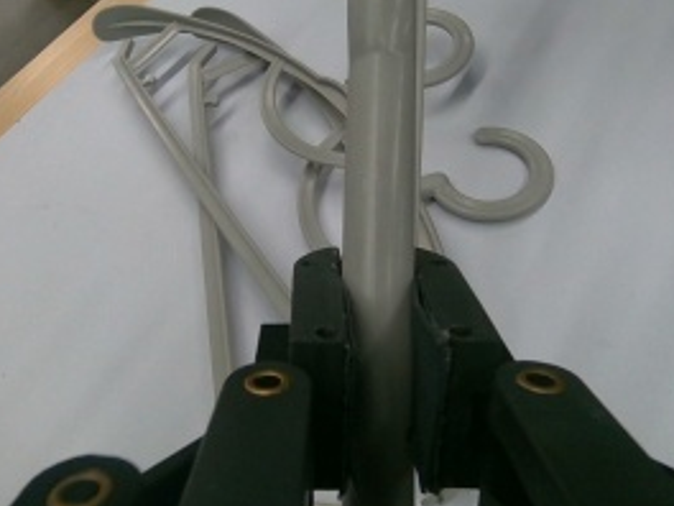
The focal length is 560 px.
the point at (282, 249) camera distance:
0.30 meters
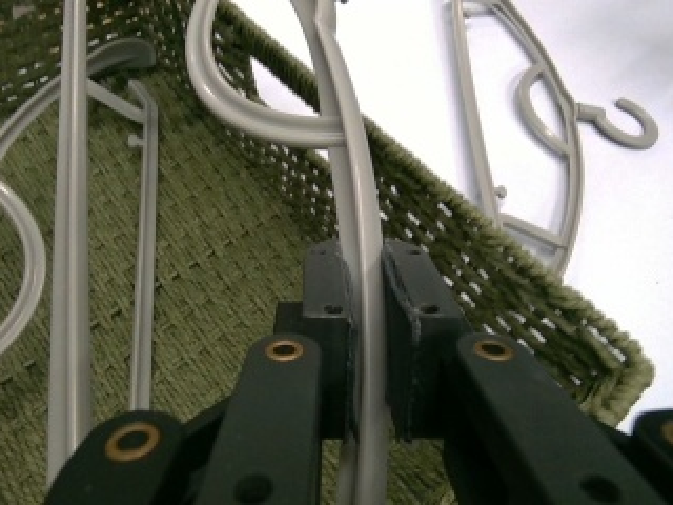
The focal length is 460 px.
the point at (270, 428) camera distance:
0.06 meters
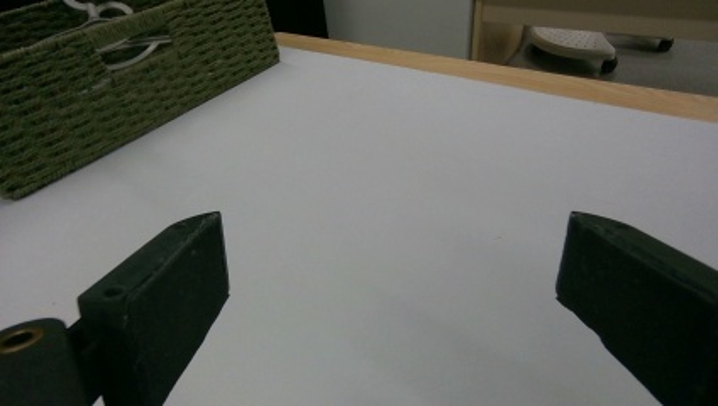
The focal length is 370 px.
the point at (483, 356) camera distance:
0.20 meters
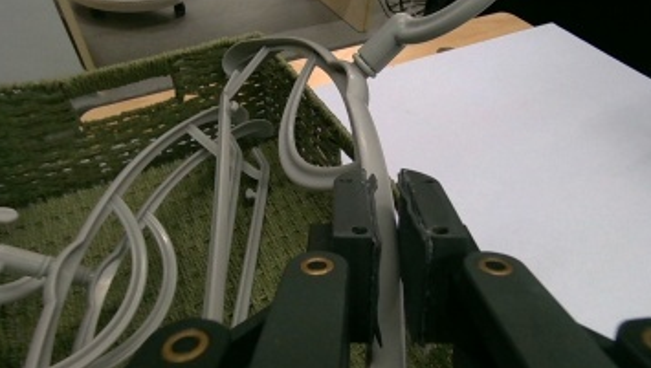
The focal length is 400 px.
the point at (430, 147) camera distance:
0.46 meters
